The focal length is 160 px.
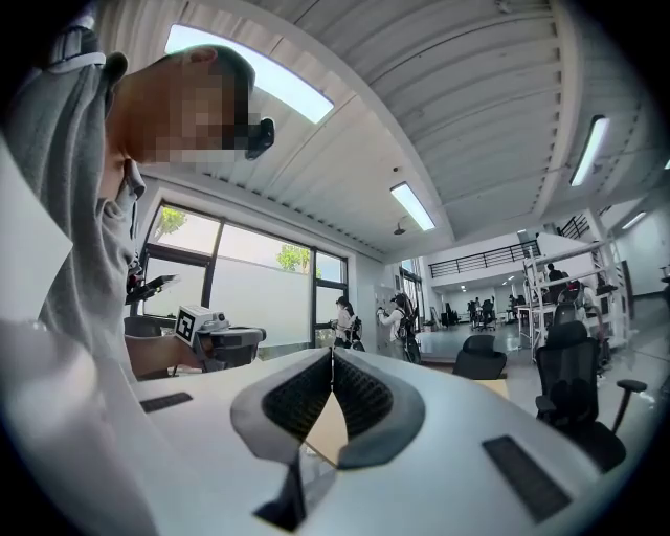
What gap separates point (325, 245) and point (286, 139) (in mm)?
1961

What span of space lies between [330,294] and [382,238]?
1.67 meters

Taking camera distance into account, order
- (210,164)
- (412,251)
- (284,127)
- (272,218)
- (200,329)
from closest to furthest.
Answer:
(200,329), (284,127), (210,164), (272,218), (412,251)

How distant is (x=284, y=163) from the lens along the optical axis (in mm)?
1553

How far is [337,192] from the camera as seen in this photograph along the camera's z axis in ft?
6.68

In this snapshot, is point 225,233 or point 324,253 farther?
point 324,253

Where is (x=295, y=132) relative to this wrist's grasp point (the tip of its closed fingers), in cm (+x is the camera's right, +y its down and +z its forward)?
(-34.6, -137.3, 109.1)

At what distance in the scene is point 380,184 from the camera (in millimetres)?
1881

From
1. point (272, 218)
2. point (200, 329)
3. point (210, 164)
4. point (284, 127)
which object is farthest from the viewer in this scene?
point (272, 218)

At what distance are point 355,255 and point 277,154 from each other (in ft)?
8.22

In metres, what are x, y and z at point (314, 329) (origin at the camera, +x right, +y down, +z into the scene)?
(-0.333, 1.031, 2.750)

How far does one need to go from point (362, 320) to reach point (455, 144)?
3.07 metres

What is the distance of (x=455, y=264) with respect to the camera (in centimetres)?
496.3

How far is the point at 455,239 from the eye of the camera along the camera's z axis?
2939 millimetres

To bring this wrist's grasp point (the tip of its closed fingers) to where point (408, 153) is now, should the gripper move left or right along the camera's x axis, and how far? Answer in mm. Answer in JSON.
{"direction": "right", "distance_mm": 721}

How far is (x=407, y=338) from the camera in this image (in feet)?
7.64

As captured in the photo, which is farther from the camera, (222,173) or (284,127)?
(222,173)

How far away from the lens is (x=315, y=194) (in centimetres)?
207.9

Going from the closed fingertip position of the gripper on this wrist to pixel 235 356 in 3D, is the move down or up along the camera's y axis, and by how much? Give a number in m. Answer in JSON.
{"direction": "down", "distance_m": 0.094}

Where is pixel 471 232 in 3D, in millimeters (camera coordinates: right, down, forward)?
(2948, -832, 2706)

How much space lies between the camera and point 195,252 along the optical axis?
1.70m

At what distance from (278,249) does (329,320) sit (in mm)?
1645

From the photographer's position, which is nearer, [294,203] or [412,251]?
[294,203]

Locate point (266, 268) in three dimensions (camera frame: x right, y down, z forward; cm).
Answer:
(-105.9, -5.4, 241.5)

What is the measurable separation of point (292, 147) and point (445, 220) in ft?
8.05

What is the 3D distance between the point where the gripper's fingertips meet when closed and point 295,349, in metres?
2.77

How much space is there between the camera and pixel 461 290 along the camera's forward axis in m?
5.14
